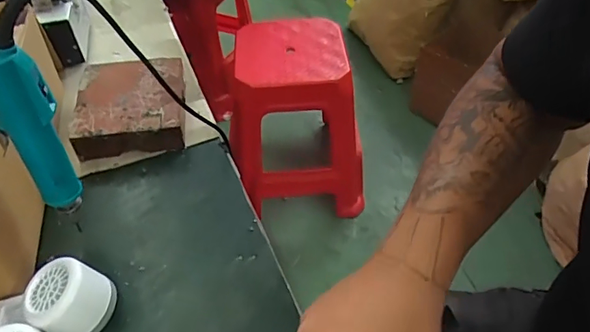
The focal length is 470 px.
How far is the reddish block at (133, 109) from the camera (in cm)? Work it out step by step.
Opposite edges: (70, 121), (185, 121)
Physical size ≈ 15.0 cm
Size in pixels = 185 - 70 = 115 px
Depth = focal length · physical size / size in pixels = 470 · 15.0 / 115 = 61.3 cm
